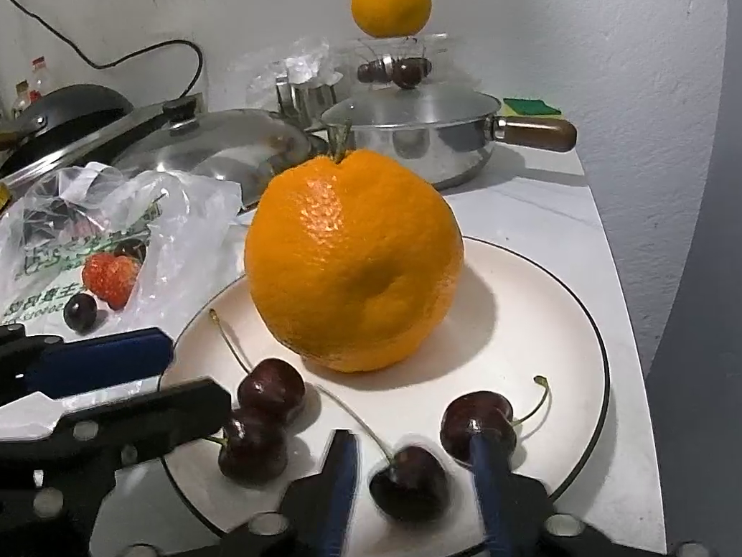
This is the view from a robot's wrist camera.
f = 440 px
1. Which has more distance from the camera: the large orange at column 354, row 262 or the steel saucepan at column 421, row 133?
the steel saucepan
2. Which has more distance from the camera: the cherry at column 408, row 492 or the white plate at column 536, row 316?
the white plate
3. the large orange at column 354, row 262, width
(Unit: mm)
88 mm
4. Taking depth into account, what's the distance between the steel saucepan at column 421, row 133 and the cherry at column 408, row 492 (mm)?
275 mm
